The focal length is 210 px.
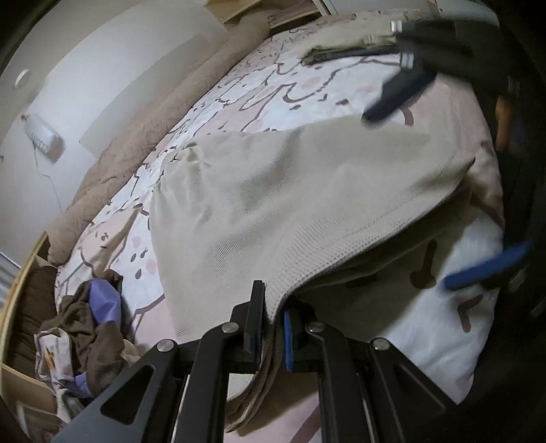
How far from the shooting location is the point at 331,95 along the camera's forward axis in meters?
0.304

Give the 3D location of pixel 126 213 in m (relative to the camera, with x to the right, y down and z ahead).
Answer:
(-0.465, -0.065, 0.557)

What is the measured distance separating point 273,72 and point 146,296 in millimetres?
726

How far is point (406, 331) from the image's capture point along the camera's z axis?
4.10 inches

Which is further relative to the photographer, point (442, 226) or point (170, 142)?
point (170, 142)

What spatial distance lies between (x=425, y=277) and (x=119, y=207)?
912mm

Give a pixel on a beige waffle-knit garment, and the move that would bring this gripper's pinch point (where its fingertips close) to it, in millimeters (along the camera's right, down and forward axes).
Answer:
(290, 198), offset (20, -71, 80)

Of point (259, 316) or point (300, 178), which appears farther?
point (300, 178)

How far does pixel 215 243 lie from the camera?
0.237 m

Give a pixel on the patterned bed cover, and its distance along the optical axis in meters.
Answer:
(259, 91), 0.501 meters

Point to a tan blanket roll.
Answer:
(153,129)

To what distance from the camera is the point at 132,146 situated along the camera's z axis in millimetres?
782

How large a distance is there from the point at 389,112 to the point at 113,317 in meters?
0.437

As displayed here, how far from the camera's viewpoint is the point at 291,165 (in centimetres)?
22.6

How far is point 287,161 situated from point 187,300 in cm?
19.7

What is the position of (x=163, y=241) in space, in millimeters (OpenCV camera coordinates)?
(-167, 12, 296)

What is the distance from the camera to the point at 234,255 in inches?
8.56

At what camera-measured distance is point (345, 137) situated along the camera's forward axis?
0.639 feet

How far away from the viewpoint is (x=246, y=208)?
238 mm

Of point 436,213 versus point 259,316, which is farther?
point 436,213
